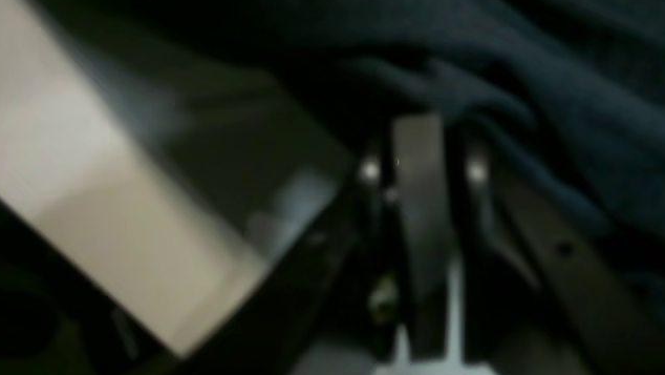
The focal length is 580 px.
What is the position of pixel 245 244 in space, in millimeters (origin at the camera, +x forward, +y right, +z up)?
(195, -27, -19)

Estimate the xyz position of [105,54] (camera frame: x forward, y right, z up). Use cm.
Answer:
(23.1, -8.0, 4.8)

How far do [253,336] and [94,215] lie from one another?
0.166 meters

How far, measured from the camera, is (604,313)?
63 millimetres

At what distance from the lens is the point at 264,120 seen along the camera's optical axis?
0.205 m

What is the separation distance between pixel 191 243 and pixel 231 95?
52mm

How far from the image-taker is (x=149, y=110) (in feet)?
0.720

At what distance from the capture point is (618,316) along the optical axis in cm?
6.2

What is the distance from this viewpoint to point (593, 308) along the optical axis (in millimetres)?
64

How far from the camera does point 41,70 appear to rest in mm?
239

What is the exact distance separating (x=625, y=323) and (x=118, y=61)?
20.9 cm

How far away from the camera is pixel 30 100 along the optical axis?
0.781 feet

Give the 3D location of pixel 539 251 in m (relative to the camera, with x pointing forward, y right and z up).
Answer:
(0.076, 0.029, -0.009)

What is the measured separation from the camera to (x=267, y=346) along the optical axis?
0.066 m

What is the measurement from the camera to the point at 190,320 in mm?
195

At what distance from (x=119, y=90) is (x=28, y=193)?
49 mm

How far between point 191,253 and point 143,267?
18 mm

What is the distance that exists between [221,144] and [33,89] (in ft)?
0.266
